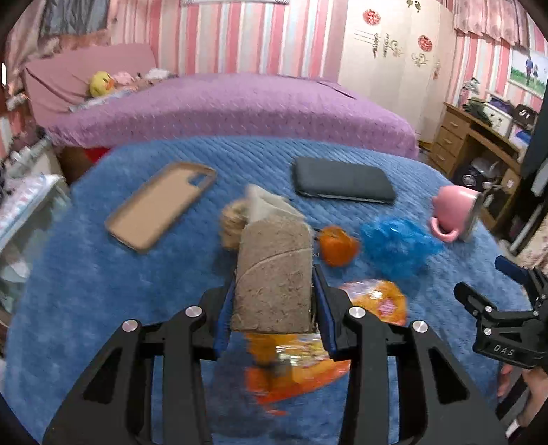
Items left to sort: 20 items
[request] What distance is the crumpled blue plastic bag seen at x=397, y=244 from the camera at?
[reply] 6.8 inches
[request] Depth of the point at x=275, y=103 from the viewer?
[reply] 32.0 inches
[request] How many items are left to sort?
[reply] There are 20 items left to sort.
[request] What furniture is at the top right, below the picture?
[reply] desk
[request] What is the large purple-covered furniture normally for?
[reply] sleeping on
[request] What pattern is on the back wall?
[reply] pink and white vertical stripes
